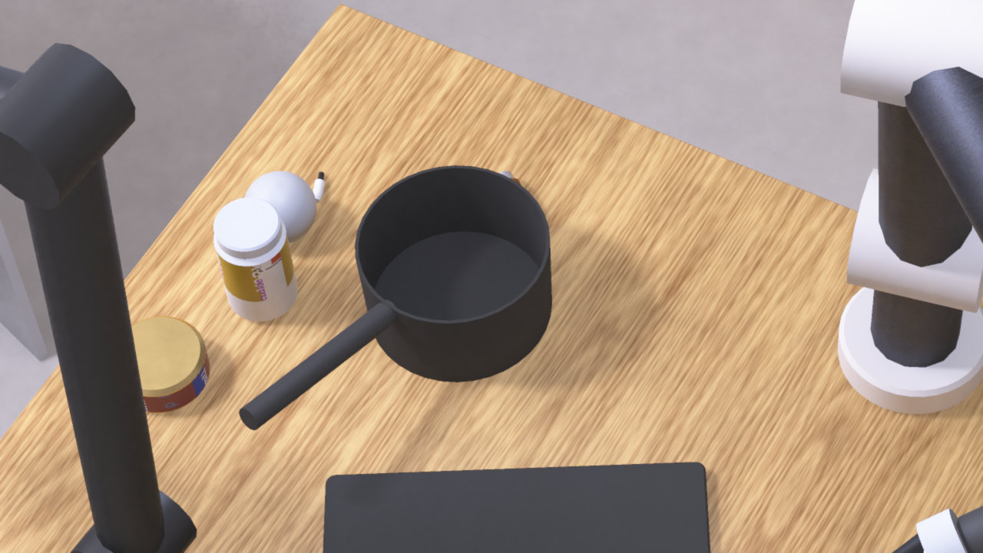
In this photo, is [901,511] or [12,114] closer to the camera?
[12,114]

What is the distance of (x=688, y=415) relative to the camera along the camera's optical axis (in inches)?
91.36

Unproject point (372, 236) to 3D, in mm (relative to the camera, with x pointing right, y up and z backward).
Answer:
(-106, 35, -2375)

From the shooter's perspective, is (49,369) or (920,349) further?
(49,369)

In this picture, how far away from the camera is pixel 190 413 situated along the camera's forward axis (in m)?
2.35

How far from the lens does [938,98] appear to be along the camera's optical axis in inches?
72.67

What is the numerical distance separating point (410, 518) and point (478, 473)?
7.1cm

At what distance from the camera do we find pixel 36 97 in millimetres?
1574

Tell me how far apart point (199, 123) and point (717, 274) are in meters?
1.37

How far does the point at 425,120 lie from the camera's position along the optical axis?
2530 millimetres

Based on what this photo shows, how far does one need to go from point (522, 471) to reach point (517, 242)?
0.24m

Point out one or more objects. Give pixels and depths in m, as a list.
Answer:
- plug [319, 187]: 2.480 m
- can [170, 362]: 2.345 m

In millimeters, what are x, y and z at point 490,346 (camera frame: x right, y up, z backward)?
(-1, -60, -2318)

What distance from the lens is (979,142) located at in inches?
71.88

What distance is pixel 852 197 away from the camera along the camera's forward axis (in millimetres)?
3482

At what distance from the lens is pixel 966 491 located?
225.9 cm

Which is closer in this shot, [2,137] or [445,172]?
[2,137]

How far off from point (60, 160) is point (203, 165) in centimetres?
202.0
